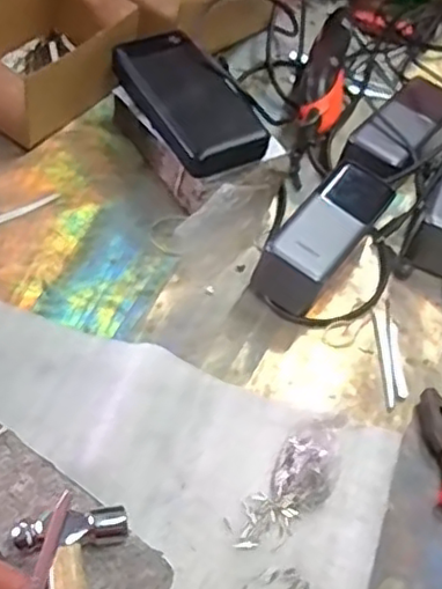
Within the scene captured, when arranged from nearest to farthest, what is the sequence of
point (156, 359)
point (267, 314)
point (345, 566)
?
point (345, 566) → point (156, 359) → point (267, 314)

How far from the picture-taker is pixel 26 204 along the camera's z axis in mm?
593

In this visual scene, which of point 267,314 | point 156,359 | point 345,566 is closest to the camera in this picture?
point 345,566

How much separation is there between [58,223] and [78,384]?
0.16m

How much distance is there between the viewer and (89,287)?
0.54 m

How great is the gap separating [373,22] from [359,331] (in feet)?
1.34

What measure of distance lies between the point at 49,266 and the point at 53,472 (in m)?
0.21

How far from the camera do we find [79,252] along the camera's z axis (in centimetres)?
56.6

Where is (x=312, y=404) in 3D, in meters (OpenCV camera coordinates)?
(0.068, 0.083, 0.521)

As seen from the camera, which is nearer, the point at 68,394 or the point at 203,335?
the point at 68,394

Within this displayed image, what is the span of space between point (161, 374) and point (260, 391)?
0.259ft

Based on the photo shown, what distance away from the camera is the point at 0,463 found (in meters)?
0.38

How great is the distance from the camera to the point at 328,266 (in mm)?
541

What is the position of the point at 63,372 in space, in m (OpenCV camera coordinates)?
(-0.114, 0.056, 0.488)

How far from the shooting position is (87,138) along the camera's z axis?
65.2cm

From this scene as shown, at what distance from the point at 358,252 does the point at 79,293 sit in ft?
0.78

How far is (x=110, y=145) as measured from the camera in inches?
25.66

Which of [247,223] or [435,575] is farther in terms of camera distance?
[247,223]

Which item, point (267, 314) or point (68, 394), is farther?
point (267, 314)

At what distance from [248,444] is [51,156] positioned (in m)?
0.32

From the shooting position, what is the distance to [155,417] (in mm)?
479

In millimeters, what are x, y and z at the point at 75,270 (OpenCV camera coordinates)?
(-117, -19, 553)

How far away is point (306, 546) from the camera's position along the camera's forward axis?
44.8 cm
